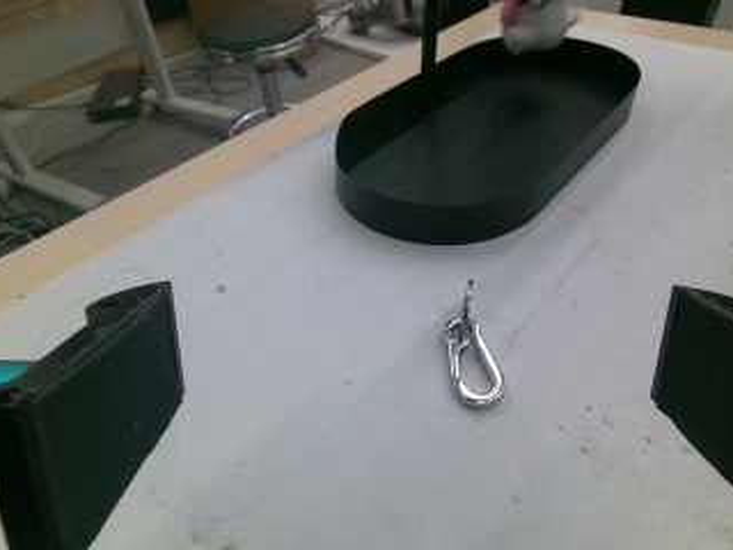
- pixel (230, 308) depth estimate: 0.281 m
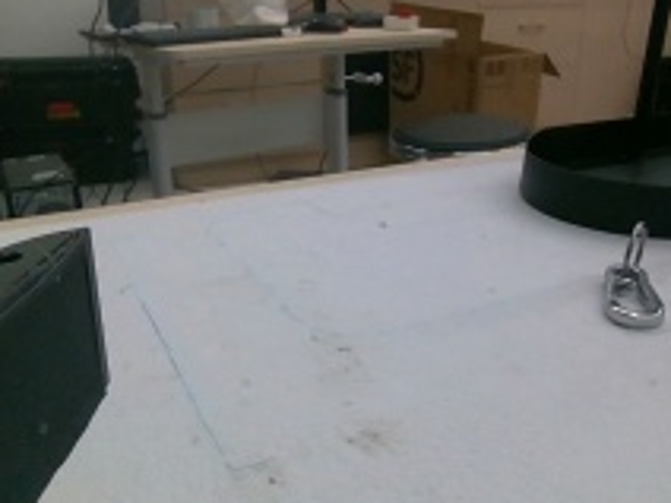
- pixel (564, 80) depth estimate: 2.916 m
